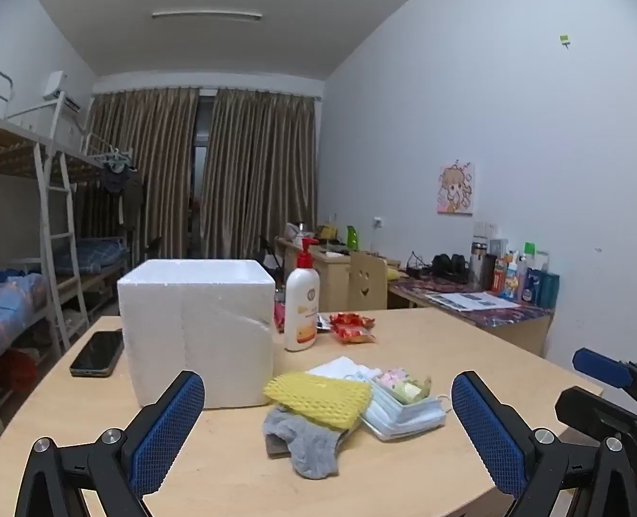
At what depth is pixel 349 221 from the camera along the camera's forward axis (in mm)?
2861

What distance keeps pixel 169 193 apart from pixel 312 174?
1.85 metres

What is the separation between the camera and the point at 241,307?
297 mm

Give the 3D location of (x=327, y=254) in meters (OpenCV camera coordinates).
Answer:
(0.062, -0.024, 1.968)

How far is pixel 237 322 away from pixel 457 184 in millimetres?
1562

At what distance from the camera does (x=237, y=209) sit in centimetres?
353.7

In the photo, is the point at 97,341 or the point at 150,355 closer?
the point at 150,355

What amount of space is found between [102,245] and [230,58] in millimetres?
2739

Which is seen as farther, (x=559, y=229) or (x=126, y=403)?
(x=559, y=229)

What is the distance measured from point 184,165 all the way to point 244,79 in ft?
4.69

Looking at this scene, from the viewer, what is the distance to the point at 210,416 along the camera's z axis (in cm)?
28.6

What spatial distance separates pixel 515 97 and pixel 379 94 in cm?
150.3

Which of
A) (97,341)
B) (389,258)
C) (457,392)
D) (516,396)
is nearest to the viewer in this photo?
(457,392)

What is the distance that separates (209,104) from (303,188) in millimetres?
1767

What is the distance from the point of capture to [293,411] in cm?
28.0

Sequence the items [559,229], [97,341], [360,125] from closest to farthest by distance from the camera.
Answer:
[97,341]
[559,229]
[360,125]

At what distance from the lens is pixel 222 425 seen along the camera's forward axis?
275 millimetres

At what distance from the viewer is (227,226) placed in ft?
11.45

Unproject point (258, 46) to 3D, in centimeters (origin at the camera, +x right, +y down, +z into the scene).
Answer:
(-72.3, -255.0, 278.6)

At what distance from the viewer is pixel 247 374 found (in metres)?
0.31

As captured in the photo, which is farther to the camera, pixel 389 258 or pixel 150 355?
pixel 389 258

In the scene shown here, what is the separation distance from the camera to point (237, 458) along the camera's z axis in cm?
22.8

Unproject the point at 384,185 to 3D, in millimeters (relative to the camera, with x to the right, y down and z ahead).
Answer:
(520, -593, 2272)
